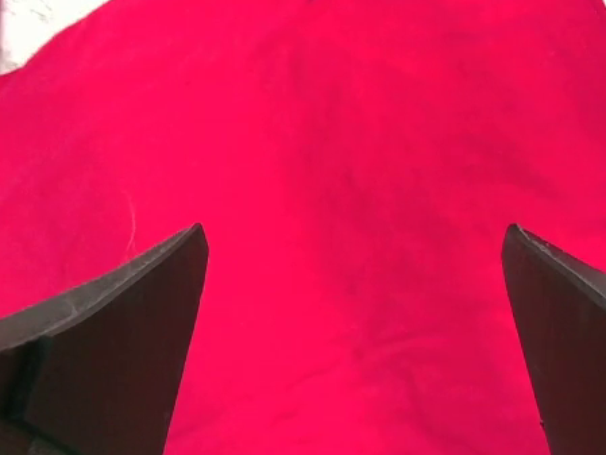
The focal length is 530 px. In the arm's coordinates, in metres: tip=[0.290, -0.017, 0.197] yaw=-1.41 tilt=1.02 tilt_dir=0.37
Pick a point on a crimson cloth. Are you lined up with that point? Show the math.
Crimson cloth: pixel (378, 72)
Where the gripper would land if lowered vertically: (451, 236)
Gap right in the image ~ -0.044 m
Gap up in the image ~ 0.106 m
Image right, in the arm's axes = (cos(yaw), sin(yaw)) = (cos(-1.41), sin(-1.41)) = (0.160, -0.987)
Image up, in the arm's axes = (-sin(yaw), cos(yaw)) = (0.987, 0.160)
Move = gap right * image right + gap up * image up = -0.044 * (0.160, -0.987) + 0.106 * (0.987, 0.160) = (0.098, 0.060) m
Goal = tip + move = (0.290, -0.017) + (0.098, 0.060) = (0.388, 0.043) m
Length of the move = sqrt(0.098**2 + 0.060**2) = 0.115 m
Lined up (within 0.02 m)? 0.115 >= 0.02, so no
